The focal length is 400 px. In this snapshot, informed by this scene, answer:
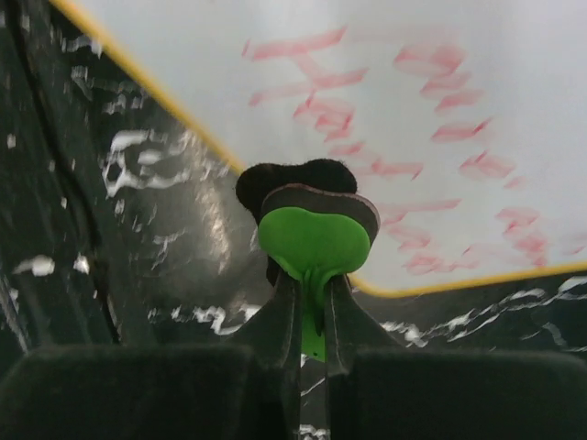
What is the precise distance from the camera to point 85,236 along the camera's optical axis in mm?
304

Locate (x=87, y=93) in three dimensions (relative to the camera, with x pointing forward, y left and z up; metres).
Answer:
(0.279, 0.140, 0.086)

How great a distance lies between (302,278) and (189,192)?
0.191 metres

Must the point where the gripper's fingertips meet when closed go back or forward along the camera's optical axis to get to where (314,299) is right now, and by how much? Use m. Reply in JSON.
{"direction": "back", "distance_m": 0.027}

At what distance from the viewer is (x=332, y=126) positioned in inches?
7.88

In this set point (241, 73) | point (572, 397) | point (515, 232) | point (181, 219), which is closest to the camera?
point (572, 397)

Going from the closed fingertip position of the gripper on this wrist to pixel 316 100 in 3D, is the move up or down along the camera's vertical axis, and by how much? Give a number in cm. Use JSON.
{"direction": "up", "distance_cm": 7.7}

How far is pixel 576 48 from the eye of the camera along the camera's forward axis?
0.148 m

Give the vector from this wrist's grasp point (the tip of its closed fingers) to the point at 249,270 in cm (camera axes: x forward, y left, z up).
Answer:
(15.6, 3.6, -2.0)

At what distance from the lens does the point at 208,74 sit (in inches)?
7.60

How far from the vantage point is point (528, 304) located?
31.2 centimetres

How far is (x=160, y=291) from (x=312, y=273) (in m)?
0.218

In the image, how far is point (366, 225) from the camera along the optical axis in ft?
0.383

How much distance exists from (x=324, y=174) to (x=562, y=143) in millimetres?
132

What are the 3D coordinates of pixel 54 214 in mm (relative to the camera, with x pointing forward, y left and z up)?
(299, 173, 4)

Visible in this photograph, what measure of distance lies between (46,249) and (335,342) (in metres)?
0.295

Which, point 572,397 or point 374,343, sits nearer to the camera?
point 572,397

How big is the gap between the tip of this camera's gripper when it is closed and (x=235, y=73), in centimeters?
10.1

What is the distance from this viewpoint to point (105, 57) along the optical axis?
10.80 inches

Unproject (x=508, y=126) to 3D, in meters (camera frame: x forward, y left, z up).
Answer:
(0.177, -0.100, 0.044)

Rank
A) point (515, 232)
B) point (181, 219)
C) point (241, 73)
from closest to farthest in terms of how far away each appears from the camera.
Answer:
point (241, 73)
point (515, 232)
point (181, 219)

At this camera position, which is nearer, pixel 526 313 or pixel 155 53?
pixel 155 53

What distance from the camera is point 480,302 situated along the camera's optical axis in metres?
0.312

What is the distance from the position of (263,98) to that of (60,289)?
0.747 ft

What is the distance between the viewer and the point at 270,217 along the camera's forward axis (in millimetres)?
118

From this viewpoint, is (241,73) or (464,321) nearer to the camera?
(241,73)

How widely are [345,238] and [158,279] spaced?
22.7cm
